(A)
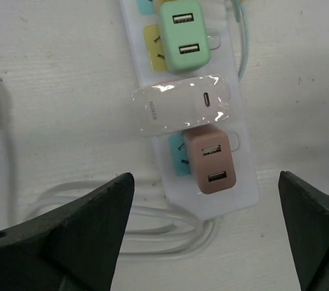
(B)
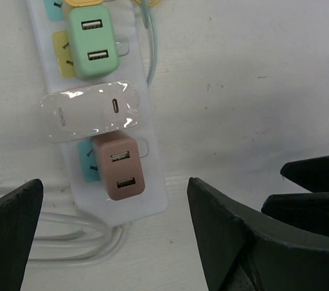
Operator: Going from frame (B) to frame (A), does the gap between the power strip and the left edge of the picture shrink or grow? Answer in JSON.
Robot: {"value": "grow"}
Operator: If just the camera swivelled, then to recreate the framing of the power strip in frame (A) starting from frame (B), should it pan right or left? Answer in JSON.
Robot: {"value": "left"}
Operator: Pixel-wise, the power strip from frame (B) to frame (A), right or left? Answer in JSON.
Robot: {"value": "right"}
